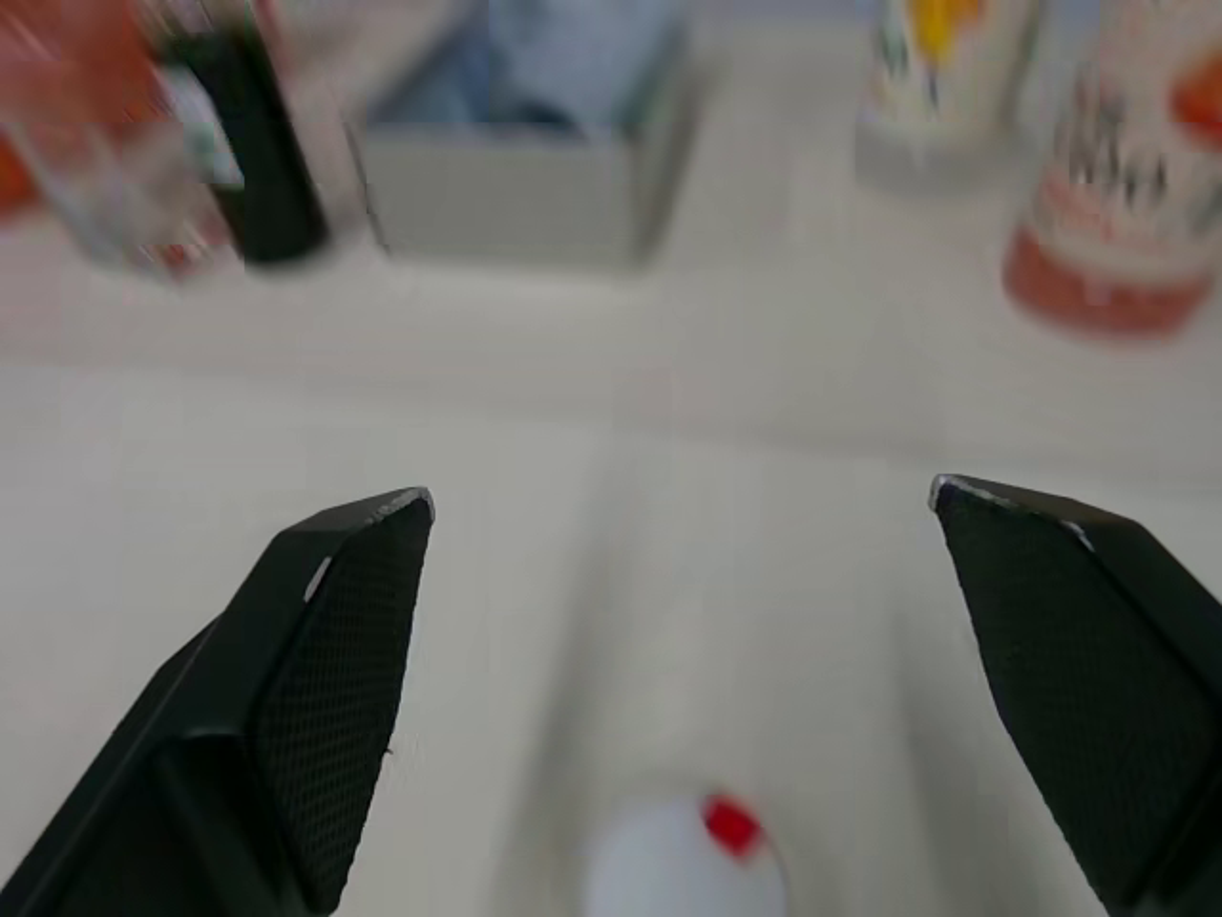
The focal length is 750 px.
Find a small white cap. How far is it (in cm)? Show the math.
Location: (682, 864)
Opposite edges: (587, 853), (776, 853)
Apparent span = 776 − 587 = 189 px
Real span ≈ 3.4 cm
Distance = focal length × real span / apparent span = 750 × 3.4 / 189 = 13.5 cm
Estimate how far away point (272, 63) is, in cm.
27.0
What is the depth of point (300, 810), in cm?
6.3
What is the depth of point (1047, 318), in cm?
25.8
